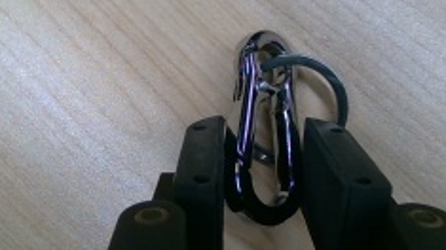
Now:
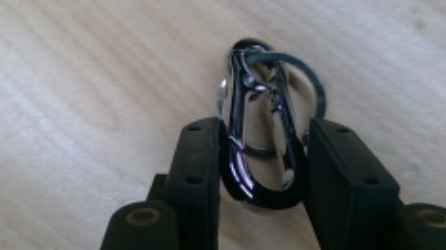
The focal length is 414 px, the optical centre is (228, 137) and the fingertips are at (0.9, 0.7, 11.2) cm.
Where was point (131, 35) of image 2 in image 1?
[167, 37]
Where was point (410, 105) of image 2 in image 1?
out of view
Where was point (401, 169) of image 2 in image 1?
[445, 192]
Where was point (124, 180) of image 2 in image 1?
[149, 188]
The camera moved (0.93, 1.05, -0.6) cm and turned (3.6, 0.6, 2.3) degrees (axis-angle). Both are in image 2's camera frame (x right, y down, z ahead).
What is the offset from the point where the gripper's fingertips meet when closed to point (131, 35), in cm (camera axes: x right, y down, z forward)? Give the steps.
In image 1: (167, 37)
Lens distortion: small
With the camera's turn undone = (167, 37) rotated by (-3.6, -0.6, -2.3) degrees = (160, 67)
Shift in y = 67 - 35 = 32 px
Pixels from centre = 67 - 137 = -70 px
Depth = (focal length * move down - pixels from centre * move ahead) / shift = (414 * 1.05 - (-70) * (-0.6)) / 32 = (434.7 - 42) / 32 = 392.7 / 32 = 12.3 cm
Right of the camera = (x - centre x) * depth / focal length = (131 - 228) * 12.3 / 414 = -2.9 cm
Down from the camera = (y - centre y) * depth / focal length = (35 - 137) * 12.3 / 414 = -3.0 cm
Offset = (right, down, depth) - fingertips = (-2.9, -3.0, 12.3) - (0.9, 0.7, 11.2) = (-3.8, -3.7, 1.1) cm
Between the fingers? no
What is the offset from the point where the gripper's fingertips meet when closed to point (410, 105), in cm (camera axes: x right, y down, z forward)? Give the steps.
In image 1: out of view, so can't triangulate
Estimated depth ~ 11.9 cm
Right of the camera = (x - centre x) * depth / focal length = (410 - 228) * 11.9 / 414 = 5.2 cm
Down from the camera = (y - centre y) * depth / focal length = (105 - 137) * 11.9 / 414 = -0.9 cm
Offset = (right, down, depth) - fingertips = (5.2, -0.9, 11.9) - (0.9, 0.7, 11.2) = (4.3, -1.6, 0.7) cm
Between the fingers? maybe
